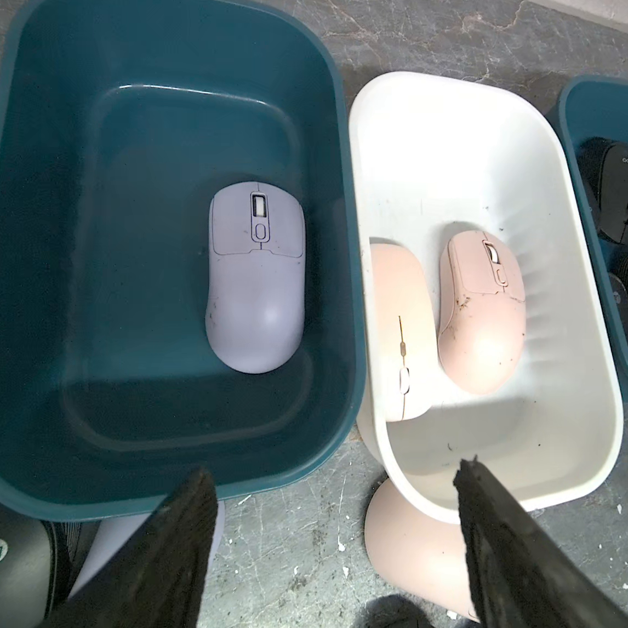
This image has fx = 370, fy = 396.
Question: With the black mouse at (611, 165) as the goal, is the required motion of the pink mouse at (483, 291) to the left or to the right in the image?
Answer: Right

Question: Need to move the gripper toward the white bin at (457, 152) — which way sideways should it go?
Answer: Right

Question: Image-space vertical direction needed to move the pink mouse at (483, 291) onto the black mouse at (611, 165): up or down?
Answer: Up

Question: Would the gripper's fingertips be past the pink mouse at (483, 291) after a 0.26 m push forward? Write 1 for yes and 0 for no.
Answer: 1

